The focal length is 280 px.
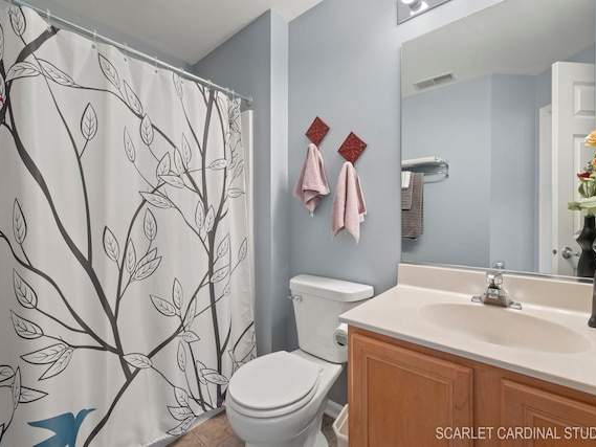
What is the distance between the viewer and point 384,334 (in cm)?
85

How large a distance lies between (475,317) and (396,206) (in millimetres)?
587

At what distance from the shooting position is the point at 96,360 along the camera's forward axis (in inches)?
46.5

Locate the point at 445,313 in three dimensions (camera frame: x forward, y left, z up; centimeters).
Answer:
(108, -58, -35)

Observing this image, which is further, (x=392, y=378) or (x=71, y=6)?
(x=71, y=6)

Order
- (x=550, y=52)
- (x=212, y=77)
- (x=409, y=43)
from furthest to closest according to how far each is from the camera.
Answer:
1. (x=212, y=77)
2. (x=409, y=43)
3. (x=550, y=52)

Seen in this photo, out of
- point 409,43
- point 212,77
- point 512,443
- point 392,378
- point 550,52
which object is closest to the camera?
point 512,443

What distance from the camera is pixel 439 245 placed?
128 cm

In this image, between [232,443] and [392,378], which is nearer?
[392,378]

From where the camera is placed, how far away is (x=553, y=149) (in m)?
1.03

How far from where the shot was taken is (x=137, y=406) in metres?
1.29

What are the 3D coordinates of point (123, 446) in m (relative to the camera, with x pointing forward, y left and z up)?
(1.24, 0.78, -1.00)

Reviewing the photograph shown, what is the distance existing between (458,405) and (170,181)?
1445 millimetres

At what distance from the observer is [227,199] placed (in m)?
1.64

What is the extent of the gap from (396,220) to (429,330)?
662mm

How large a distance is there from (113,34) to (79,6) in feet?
0.72

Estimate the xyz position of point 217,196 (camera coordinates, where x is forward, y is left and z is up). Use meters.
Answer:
(1.59, 0.46, 0.16)

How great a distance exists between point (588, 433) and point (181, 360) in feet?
4.93

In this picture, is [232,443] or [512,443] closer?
[512,443]

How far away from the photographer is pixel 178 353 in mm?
1420

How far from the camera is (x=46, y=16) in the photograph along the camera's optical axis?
1.09 metres

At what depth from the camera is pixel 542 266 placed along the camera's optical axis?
105 cm

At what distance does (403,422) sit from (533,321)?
0.56 meters
